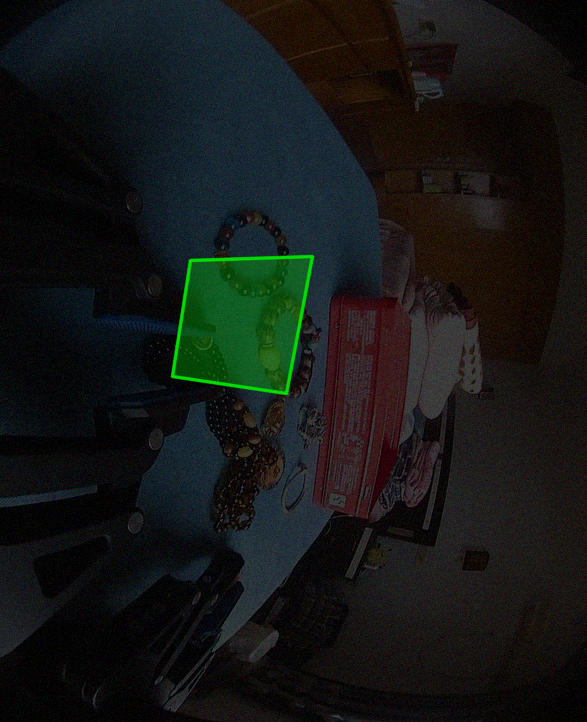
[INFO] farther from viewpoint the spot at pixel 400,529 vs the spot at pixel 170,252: The spot at pixel 400,529
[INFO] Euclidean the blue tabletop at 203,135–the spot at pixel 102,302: 0.118m
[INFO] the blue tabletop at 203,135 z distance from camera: 0.110m
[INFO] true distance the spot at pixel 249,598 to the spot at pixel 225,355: 0.235m
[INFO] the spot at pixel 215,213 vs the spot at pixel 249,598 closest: The spot at pixel 215,213
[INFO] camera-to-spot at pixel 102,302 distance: 0.061m
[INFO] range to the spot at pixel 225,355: 0.150m
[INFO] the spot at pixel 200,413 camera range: 0.137m
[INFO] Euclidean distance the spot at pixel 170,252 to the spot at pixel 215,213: 0.038m
